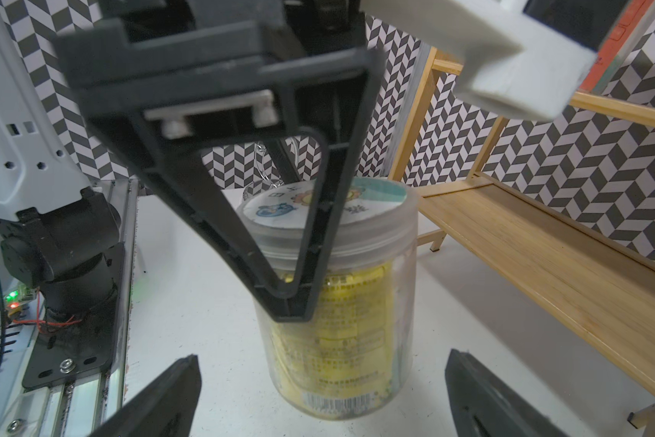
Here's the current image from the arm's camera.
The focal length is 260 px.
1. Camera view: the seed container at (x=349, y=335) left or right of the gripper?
Right
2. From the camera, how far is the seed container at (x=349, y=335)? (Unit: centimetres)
10 cm
